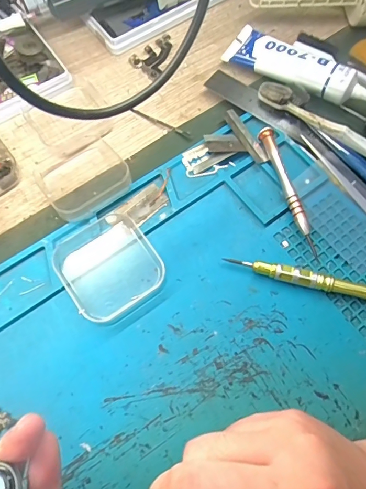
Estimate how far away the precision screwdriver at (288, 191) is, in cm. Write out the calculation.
Edge pixels: (264, 127), (315, 259)
True span across the line of sight: about 10.9 cm
Apparent span = sqrt((315 - 264)^2 + (259 - 127)^2) = 142 px
Focal length: about 390 px
Distance from the camera = focal length * true span / apparent span = 390 * 10.9 / 142 = 29.9 cm
